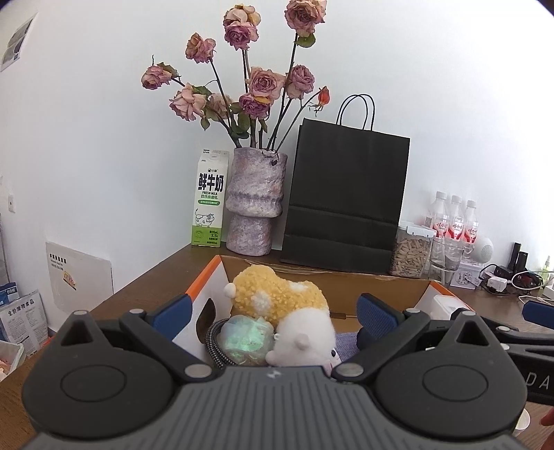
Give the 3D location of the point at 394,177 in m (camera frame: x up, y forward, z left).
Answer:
(0.118, 0.514, -0.261)

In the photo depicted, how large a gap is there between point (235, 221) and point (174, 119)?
0.36 m

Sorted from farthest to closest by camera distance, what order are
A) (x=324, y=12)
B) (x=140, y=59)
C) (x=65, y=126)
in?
(x=65, y=126), (x=140, y=59), (x=324, y=12)

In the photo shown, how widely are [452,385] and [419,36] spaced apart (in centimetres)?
89.0

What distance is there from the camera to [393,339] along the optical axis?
0.07 metres

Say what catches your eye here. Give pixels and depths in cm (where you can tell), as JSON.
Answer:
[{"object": "braided cable", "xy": [213, 341]}, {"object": "yellow-and-white plush", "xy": [277, 298], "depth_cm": 24.1}]

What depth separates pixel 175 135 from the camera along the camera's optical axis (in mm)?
656

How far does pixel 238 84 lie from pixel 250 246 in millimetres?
435

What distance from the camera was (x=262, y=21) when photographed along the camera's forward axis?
56.6 centimetres

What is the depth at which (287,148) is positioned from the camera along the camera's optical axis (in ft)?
2.03

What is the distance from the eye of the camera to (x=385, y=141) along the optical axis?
511 mm

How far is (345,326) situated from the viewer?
1.083ft

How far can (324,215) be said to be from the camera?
55.1cm

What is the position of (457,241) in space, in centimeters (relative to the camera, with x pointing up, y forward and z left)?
(-2.5, 57.1, -49.2)

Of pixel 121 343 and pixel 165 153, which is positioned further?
pixel 165 153

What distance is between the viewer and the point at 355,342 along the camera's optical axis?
0.884 ft

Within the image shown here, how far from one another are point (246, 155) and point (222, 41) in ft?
1.32

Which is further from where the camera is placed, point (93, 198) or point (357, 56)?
point (93, 198)
